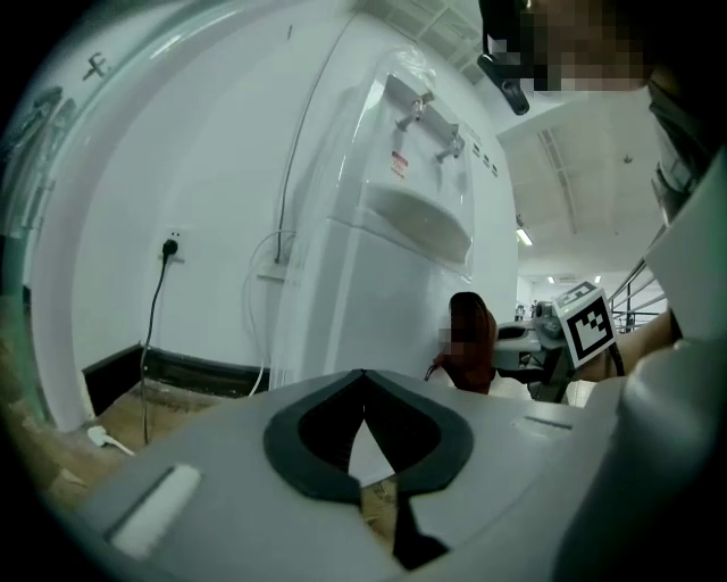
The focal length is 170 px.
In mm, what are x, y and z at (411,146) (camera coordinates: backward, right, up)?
(-253, 87, 259)

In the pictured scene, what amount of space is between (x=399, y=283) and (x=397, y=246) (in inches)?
1.72

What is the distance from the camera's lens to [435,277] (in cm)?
23.3

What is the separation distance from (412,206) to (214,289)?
0.454m

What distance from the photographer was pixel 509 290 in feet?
3.287

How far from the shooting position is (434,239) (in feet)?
0.705

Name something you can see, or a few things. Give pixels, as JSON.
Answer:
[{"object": "black cable", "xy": [150, 330]}, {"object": "white wall", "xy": [169, 148]}, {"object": "wall socket", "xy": [173, 237]}]

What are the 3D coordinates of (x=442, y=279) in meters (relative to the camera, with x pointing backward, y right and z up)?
(-0.242, 0.117, 0.015)

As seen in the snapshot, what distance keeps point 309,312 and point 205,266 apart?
382mm

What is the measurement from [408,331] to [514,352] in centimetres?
12.8

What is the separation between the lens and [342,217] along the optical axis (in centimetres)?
16.3

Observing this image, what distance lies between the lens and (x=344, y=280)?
164mm

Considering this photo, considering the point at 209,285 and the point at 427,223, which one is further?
the point at 209,285

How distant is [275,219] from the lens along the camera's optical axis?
15.49 inches

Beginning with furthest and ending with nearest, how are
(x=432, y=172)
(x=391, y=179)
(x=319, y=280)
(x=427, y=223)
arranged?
1. (x=432, y=172)
2. (x=391, y=179)
3. (x=427, y=223)
4. (x=319, y=280)

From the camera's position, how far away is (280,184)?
39.0 cm

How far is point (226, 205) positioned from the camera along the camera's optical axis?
33.8 cm

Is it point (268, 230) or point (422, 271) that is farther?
point (268, 230)
